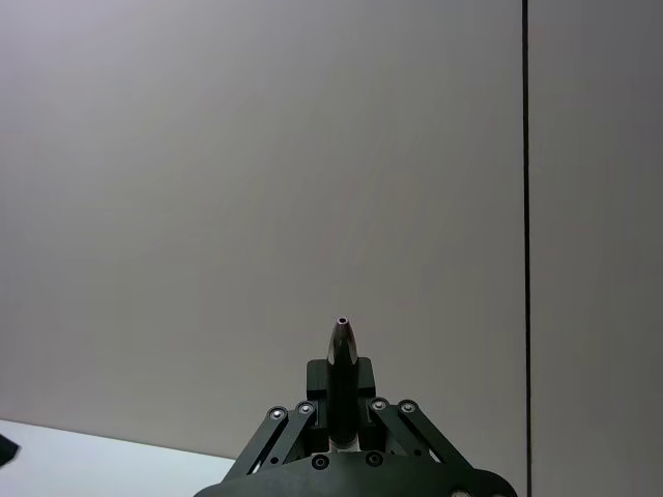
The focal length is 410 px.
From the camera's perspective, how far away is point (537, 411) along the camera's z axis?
43.4 cm

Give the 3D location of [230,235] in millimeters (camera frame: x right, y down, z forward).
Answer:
(-123, -17, 506)

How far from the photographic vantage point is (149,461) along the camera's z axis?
2.079 ft

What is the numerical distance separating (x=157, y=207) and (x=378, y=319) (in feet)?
1.051

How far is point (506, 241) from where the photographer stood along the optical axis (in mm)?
402

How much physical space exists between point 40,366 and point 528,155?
2.797 ft

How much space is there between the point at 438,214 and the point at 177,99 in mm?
335

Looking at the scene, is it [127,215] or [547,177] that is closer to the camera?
[547,177]

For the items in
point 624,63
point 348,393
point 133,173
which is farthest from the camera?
point 133,173

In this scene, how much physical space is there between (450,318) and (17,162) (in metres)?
0.662

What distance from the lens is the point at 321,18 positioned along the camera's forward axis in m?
0.409

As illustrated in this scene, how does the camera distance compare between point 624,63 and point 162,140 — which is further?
point 162,140

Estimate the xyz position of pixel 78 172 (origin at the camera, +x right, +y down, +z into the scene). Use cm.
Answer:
(-35.6, -10.8, 57.2)

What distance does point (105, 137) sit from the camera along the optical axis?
1.767ft

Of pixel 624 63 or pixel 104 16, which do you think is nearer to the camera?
pixel 624 63

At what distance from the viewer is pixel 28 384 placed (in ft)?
2.522

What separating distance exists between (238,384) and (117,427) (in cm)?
29.6

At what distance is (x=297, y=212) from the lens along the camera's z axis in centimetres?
47.0

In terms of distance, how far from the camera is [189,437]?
63.5 centimetres

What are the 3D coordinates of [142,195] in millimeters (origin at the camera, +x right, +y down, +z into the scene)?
(-250, -72, 541)

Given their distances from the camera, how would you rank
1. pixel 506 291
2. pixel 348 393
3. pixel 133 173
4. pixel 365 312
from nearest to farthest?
1. pixel 348 393
2. pixel 506 291
3. pixel 365 312
4. pixel 133 173

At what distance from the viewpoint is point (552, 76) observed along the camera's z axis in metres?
0.359

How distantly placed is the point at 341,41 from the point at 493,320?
0.326 meters
